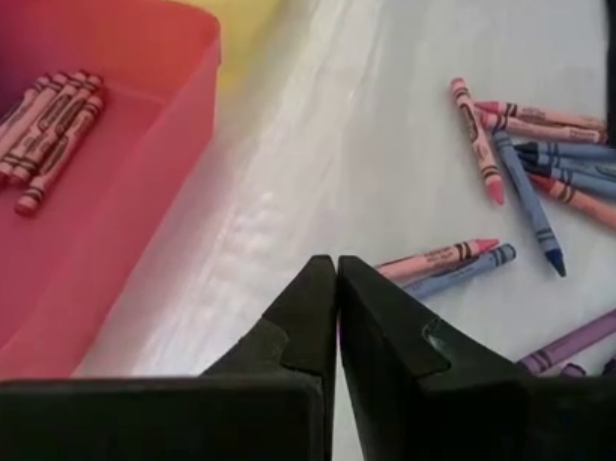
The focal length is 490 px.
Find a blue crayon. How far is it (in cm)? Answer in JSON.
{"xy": [531, 203], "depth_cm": 26.0}
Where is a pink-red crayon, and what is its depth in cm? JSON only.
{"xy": [460, 92], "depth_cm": 30.6}
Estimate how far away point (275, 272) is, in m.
0.235
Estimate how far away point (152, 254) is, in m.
0.236
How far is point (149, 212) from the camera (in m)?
0.221
